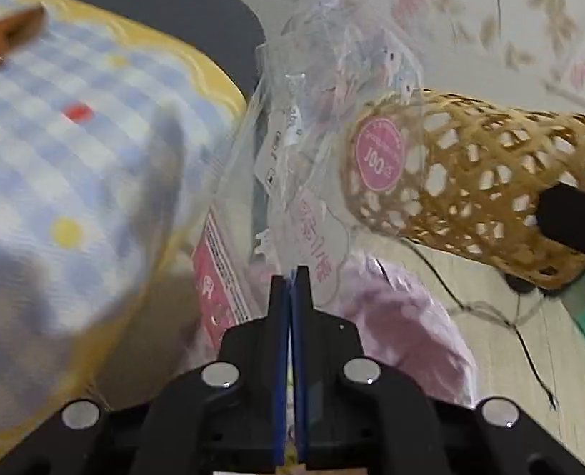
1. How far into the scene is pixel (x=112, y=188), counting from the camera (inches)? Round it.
About 8 inches.
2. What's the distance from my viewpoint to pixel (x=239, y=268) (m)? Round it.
About 0.16 metres from the camera.
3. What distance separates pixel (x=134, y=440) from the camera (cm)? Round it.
It's about 7 centimetres away.
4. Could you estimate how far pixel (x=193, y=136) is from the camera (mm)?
That's 246 millimetres.
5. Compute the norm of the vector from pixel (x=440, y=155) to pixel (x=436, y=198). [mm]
About 15 millimetres apart.
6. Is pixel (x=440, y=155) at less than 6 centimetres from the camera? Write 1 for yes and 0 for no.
0
